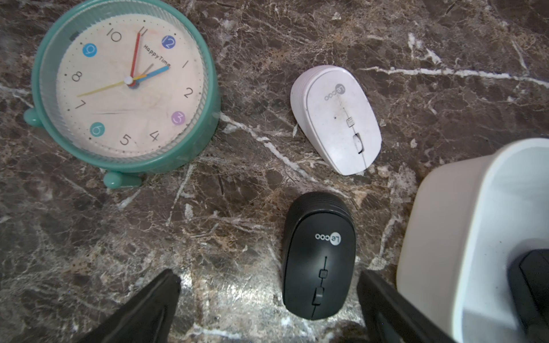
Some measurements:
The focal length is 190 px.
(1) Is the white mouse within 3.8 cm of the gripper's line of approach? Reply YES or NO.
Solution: NO
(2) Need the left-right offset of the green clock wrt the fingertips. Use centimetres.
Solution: left 10.8 cm
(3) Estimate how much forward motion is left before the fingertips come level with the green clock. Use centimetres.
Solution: 9.4 cm
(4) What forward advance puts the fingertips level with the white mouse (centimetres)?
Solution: 9.7 cm
